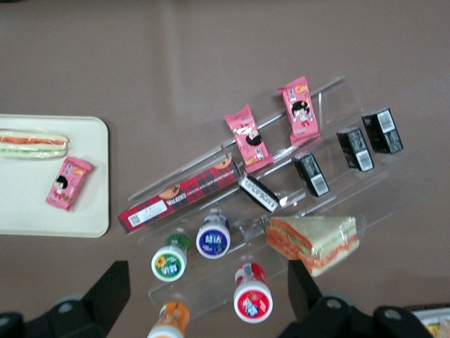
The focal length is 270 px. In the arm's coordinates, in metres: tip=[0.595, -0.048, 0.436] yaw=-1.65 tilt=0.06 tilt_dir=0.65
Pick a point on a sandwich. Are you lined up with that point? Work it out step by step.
Sandwich: pixel (319, 241)
Going straight down, the gripper lands at: (230, 183)
Error right in the picture ≈ 0.119 m
Error up in the picture ≈ -0.059 m
Picture right, in the arm's axes = (cos(yaw), sin(yaw)) = (cos(-1.65), sin(-1.65)) = (-0.079, -0.997)
Picture up, in the arm's axes = (-sin(yaw), cos(yaw)) = (0.997, -0.079)
Move = error right · picture right + error up · picture up = 0.119 · (-0.079, -0.997) + (-0.059) · (0.997, -0.079) = (-0.068, -0.114) m
Goal = tip + move = (0.595, -0.048) + (-0.068, -0.114) = (0.527, -0.162) m
Length of the move = √((-0.068)² + (-0.114)²) = 0.133 m
Lined up (within 0.02 m)? 0.133 ≥ 0.02, so no
